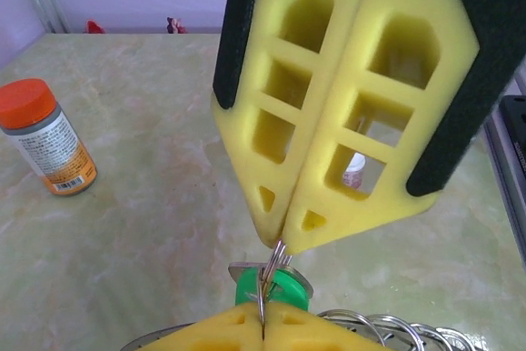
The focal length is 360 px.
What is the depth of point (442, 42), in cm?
5.4
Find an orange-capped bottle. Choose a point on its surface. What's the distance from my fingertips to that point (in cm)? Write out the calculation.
Where the fingertips would meet: pixel (263, 297), depth ≈ 9.5 cm
Orange-capped bottle: pixel (24, 108), depth ≈ 29.7 cm
Forward = object depth − fingertip depth = 29.7 − 9.5 = 20.2 cm
Right of the fingertips ≈ -19.8 cm
Down from the fingertips ≈ -9.5 cm
Total distance = √(forward² + right² + down²) = √(20.2² + (-19.8)² + (-9.5)²) = 29.8 cm
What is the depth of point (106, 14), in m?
0.677
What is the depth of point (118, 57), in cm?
57.6
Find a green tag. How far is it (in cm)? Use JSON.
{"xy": [289, 291], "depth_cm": 9.9}
